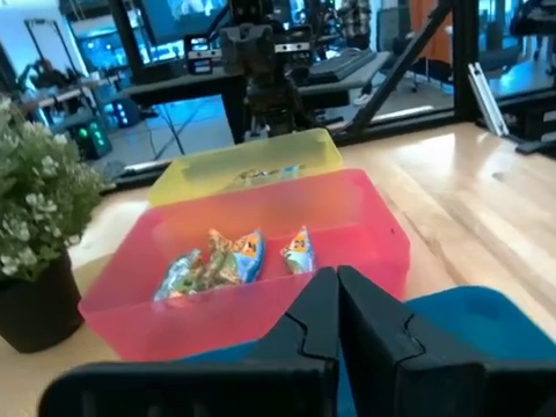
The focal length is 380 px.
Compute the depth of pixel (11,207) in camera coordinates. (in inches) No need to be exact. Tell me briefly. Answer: In camera coordinates, pixel (11,207) has a depth of 12 in.
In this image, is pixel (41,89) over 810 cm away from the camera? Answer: no
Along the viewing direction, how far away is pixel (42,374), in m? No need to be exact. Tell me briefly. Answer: The camera is separated from pixel (42,374) by 0.34 m.
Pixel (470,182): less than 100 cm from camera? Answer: yes
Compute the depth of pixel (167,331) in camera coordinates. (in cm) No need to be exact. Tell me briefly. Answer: The camera is separated from pixel (167,331) by 28 cm.
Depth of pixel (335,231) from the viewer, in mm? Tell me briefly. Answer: From the viewpoint of this photo, pixel (335,231) is 444 mm away.
